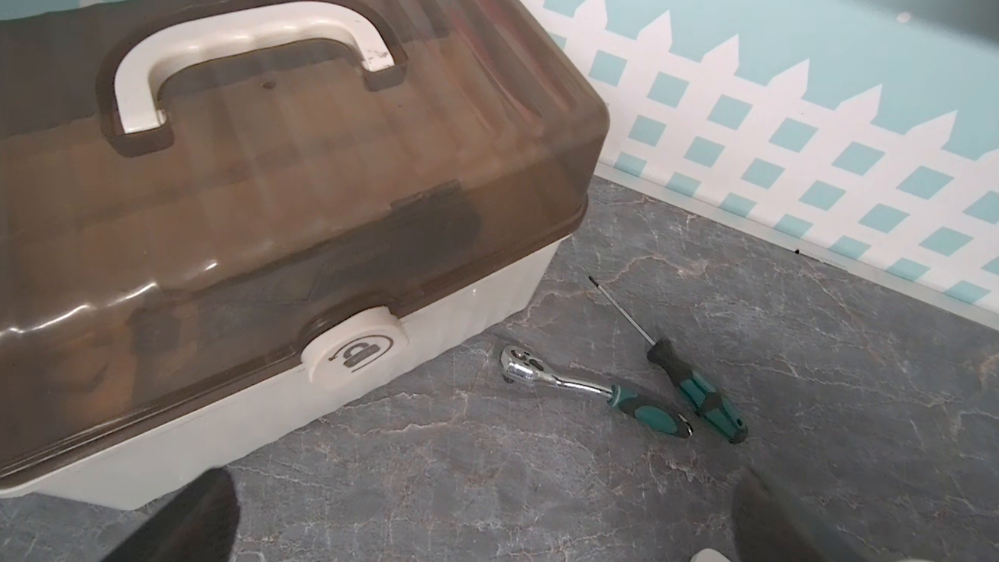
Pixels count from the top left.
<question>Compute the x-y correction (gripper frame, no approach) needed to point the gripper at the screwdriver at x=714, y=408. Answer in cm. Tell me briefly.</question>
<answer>Move 17.8 cm right and 21.3 cm down.</answer>
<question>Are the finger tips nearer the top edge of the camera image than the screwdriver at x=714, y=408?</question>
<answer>No.</answer>
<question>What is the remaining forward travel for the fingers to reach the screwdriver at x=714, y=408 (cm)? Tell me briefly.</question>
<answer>22.0 cm.</answer>
